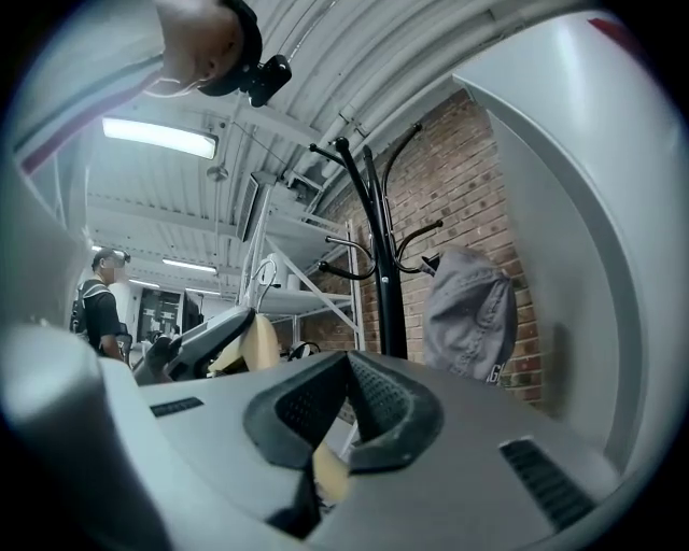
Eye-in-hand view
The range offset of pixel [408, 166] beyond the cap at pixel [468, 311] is 74.5 centimeters.
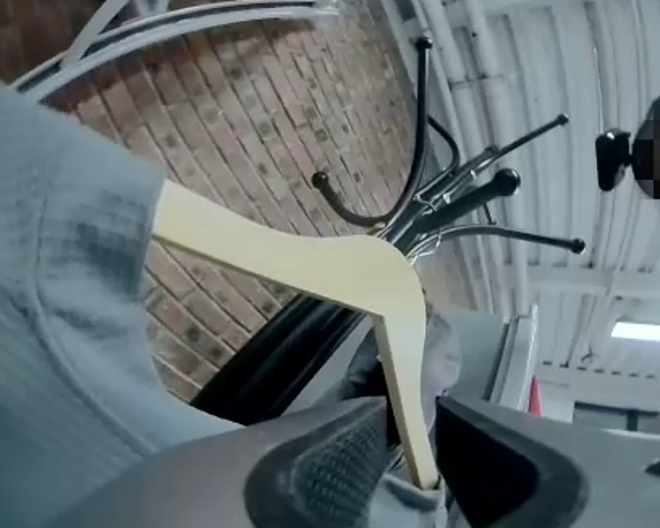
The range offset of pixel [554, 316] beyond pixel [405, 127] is 67.4 centimeters.
